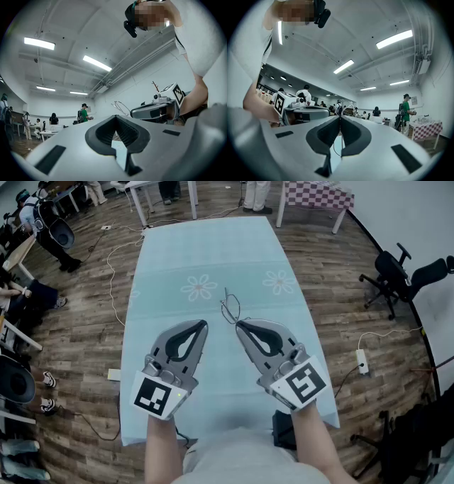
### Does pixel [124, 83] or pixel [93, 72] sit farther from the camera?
Seen from the camera, of pixel [124, 83] and pixel [93, 72] the further one is pixel [124, 83].

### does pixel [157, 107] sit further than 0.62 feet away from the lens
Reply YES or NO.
NO

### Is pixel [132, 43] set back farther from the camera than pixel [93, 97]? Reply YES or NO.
NO

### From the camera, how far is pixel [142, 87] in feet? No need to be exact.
Looking through the camera, pixel [142, 87] is about 8 feet away.

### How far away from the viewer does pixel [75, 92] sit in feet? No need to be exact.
From where the picture was taken, pixel [75, 92] is about 10 feet away.

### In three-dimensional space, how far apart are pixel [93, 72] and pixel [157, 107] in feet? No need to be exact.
Between pixel [93, 72] and pixel [157, 107], the distance is 10 feet.

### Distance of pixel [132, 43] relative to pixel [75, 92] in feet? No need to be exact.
Between pixel [75, 92] and pixel [132, 43], the distance is 14 feet.

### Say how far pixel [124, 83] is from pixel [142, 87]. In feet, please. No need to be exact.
Pixel [124, 83] and pixel [142, 87] are 4 feet apart.

